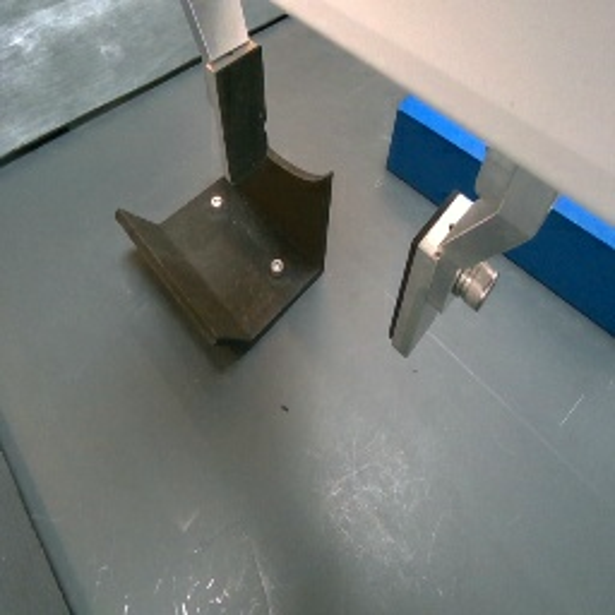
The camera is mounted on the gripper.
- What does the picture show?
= A gripper with metal fingers, one holding a dark curved pad with two screws, is seen above a scratched grey surface.
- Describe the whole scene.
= Two metal gripper fingers reach down over a scuffed grey surface, the left one ending in a dark, trough-like piece with two screws and the right one in a flat plate with a round metal fastener. A blue block-like object sits at the right, partly hidden behind the gripper. A pale panel covers the top right corner, and a shiny grey surface shows at the top left.
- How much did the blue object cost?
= Can't tell from the photo.
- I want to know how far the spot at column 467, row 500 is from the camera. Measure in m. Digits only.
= 0.226
